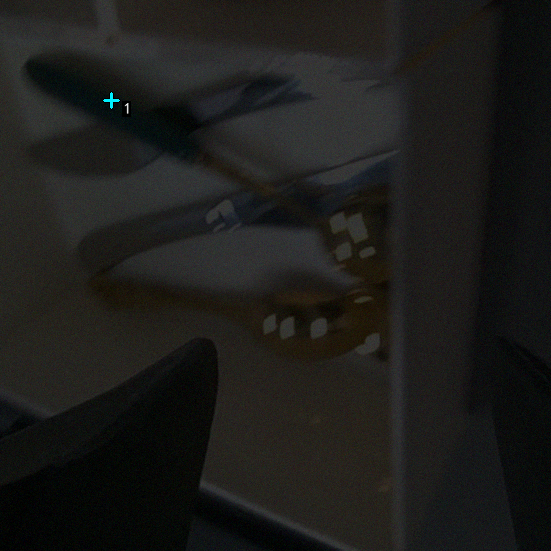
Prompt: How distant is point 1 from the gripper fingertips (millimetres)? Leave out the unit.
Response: 155

